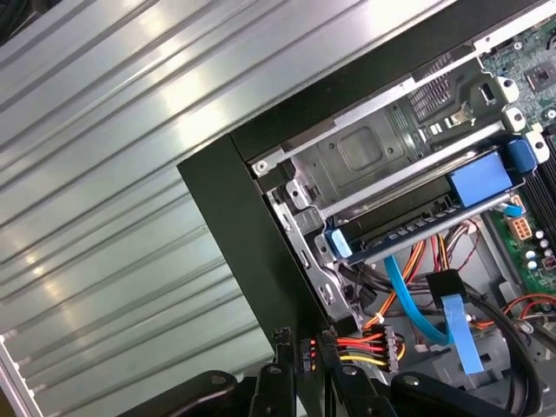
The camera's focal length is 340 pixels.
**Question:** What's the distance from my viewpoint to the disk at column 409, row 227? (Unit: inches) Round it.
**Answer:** 8 in

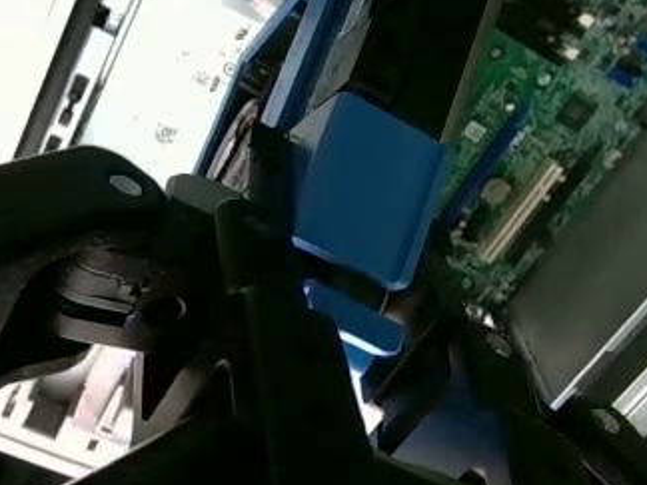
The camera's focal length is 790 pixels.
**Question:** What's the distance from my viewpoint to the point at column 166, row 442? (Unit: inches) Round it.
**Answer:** 3 in

